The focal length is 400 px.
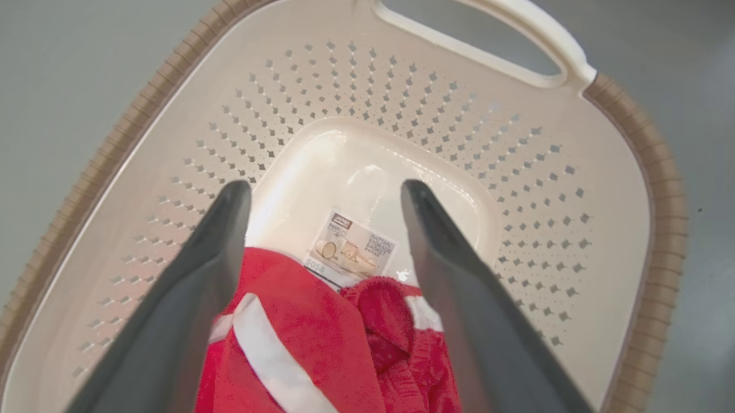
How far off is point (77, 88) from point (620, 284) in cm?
41.7

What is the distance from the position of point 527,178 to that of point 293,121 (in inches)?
6.52

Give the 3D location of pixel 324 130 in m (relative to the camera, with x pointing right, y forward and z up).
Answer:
(-0.033, 0.304, 0.060)

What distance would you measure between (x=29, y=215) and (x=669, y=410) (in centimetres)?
51.9

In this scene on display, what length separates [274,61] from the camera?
0.764ft

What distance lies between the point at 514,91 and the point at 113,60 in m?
0.34

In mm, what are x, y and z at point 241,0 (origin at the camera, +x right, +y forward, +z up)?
(-63, 183, 103)

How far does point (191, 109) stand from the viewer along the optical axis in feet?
0.70

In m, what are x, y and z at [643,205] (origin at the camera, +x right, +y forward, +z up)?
(0.108, 0.161, 0.001)

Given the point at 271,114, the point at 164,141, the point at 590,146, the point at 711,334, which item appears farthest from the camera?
the point at 711,334

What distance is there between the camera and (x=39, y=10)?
0.33m

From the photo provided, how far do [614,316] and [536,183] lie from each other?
0.08 metres

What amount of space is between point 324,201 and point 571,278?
0.17m

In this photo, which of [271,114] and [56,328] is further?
[271,114]

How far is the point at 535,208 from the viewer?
226 mm

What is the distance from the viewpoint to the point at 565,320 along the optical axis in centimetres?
18.5

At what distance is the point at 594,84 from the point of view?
0.547ft

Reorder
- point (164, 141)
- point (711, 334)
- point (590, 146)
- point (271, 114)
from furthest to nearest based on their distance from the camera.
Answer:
point (711, 334) > point (271, 114) > point (164, 141) > point (590, 146)

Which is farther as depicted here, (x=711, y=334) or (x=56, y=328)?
(x=711, y=334)

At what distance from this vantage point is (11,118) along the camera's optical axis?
0.32 metres

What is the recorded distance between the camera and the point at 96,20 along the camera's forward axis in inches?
12.98

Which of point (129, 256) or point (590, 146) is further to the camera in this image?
point (129, 256)

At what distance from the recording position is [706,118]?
319 millimetres
